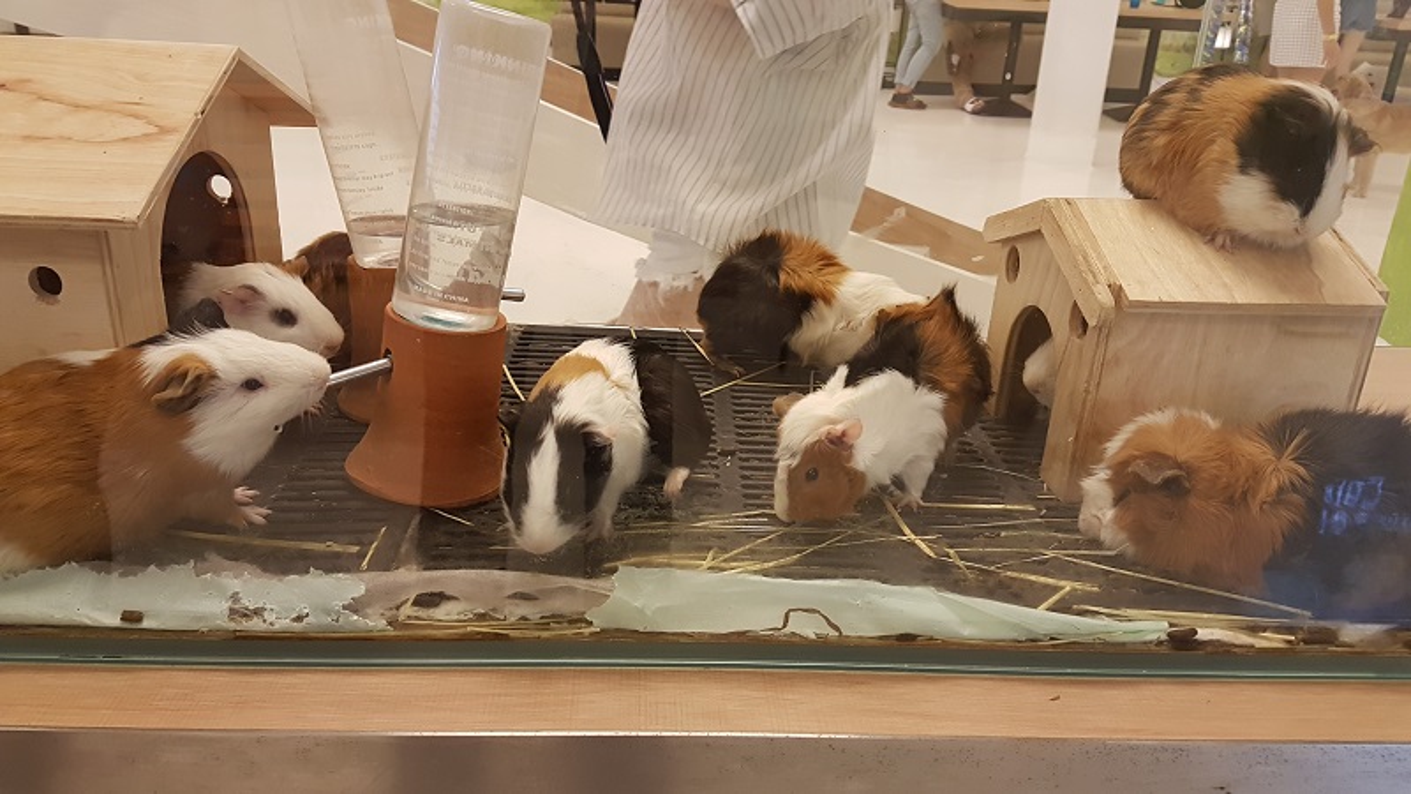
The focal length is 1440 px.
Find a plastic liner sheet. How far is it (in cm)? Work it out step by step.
Location: (836, 611)
Opposite edges: (593, 611), (1164, 627)
Span in the image = √((1164 − 593)² + (627 − 611)²) = 571 px
True span ≈ 31.0 cm
Distance = focal length × true span / span in the image = 1440 × 31.0 / 571 = 78.2 cm
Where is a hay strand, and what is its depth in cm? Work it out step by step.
Location: (1184, 584)
Opposite edges: (1043, 553), (1311, 616)
Span in the image = √((1311 − 1043)² + (616 − 553)²) = 275 px
True span ≈ 15.6 cm
Distance = focal length × true span / span in the image = 1440 × 15.6 / 275 = 81.7 cm
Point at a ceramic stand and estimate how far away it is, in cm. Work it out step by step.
Location: (365, 334)
Opposite edges: (358, 420), (371, 269)
Span in the image = √((371 − 358)² + (420 − 269)²) = 152 px
True span ≈ 9.8 cm
Distance = focal length × true span / span in the image = 1440 × 9.8 / 152 = 92.8 cm
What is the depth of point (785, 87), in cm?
99.9
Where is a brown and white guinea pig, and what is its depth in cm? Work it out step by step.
Location: (1242, 156)
Opposite edges: (1122, 138), (1346, 170)
Span in the image = √((1346 − 1122)² + (170 − 138)²) = 226 px
True span ≈ 13.9 cm
Distance = focal length × true span / span in the image = 1440 × 13.9 / 226 = 88.6 cm
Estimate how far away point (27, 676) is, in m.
0.73
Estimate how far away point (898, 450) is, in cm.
89.4
